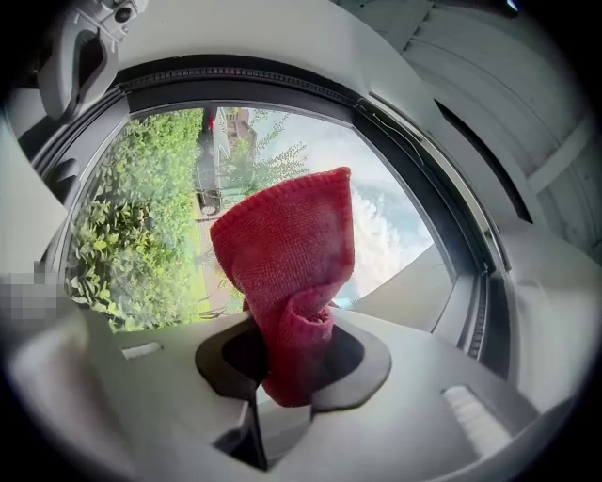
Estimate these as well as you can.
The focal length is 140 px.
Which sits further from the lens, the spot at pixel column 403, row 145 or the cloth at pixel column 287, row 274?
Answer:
The spot at pixel column 403, row 145.
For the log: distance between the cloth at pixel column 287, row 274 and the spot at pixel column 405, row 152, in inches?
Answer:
18.5 inches.
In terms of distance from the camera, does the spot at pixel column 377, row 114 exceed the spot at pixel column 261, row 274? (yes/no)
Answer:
Yes.
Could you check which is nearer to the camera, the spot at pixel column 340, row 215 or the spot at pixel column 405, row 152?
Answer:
The spot at pixel column 340, row 215.
